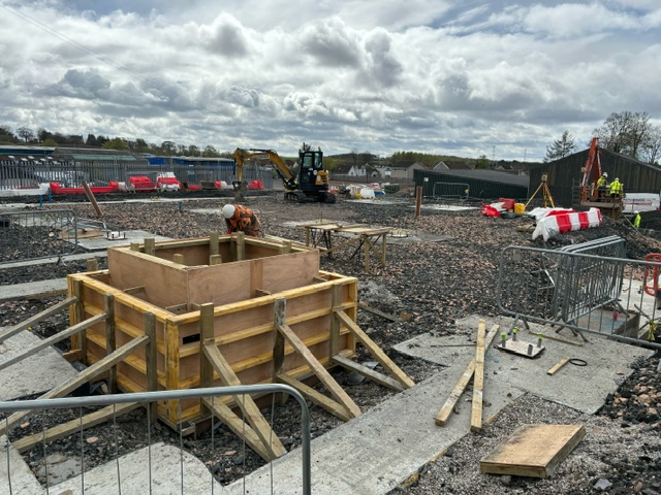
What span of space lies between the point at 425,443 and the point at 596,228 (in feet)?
65.8

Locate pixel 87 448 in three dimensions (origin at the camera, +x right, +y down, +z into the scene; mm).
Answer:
(-2085, 1722, 4168)

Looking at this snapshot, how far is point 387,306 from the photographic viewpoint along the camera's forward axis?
838 cm

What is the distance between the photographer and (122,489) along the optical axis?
356cm

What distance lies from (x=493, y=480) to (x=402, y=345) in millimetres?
2975

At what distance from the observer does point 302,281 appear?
6.15 meters

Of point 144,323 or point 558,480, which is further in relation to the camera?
point 144,323

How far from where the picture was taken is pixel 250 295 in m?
5.61

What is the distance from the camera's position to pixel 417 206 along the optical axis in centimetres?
2348

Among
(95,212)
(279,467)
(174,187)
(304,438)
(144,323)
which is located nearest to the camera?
(304,438)

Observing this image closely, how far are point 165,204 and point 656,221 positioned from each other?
29289 millimetres

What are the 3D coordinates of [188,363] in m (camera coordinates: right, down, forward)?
(-1.34, 1.09, 4.58)

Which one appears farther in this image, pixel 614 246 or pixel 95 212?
pixel 95 212

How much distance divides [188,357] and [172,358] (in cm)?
17

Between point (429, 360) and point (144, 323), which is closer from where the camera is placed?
point (144, 323)

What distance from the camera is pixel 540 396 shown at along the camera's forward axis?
5094 mm

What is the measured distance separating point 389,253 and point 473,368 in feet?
27.1

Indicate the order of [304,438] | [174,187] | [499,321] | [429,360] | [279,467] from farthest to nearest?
1. [174,187]
2. [499,321]
3. [429,360]
4. [279,467]
5. [304,438]

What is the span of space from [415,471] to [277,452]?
1116mm

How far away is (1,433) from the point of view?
13.0 ft

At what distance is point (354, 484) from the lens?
361 cm

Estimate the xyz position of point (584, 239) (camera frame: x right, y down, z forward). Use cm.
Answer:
(964, -29, 1848)

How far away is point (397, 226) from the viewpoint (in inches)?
808
